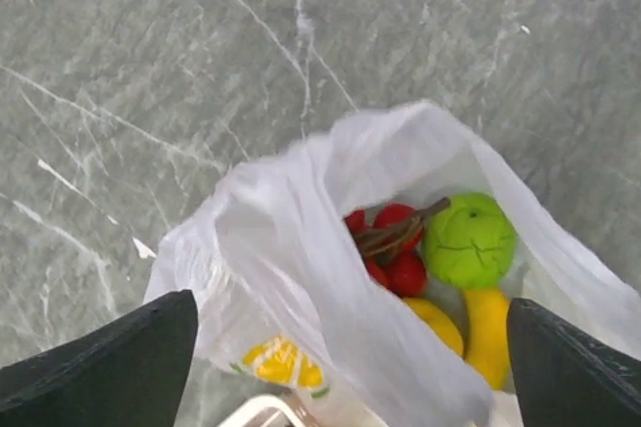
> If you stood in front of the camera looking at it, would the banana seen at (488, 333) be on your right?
no
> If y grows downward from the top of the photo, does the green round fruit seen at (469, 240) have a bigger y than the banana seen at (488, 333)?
no
